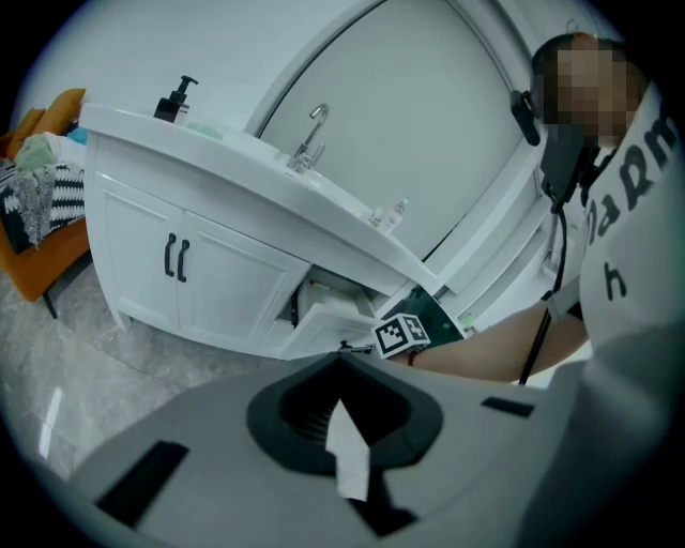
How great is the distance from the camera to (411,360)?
0.256 metres

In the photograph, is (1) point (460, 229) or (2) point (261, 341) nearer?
(2) point (261, 341)

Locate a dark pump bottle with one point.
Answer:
(174, 100)

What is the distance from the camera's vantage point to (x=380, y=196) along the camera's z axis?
0.964 m

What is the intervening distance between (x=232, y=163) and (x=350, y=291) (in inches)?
20.63

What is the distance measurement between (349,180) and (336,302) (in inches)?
28.48

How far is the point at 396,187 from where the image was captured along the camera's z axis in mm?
944

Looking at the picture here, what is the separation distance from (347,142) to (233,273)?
2.798 feet

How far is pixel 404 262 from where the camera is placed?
379mm

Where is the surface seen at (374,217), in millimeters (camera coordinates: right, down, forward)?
(147, -253, 688)

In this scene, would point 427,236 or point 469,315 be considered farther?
point 469,315

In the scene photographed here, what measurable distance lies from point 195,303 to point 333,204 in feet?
1.493

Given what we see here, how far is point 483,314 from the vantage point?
208.3 cm

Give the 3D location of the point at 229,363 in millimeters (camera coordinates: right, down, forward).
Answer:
(-463, 370, 544)

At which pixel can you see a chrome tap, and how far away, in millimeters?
(310, 139), 497 millimeters

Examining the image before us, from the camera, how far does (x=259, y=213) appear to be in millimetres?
268

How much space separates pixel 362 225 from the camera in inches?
11.52

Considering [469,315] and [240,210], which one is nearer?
[240,210]

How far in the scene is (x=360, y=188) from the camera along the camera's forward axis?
90.9 centimetres
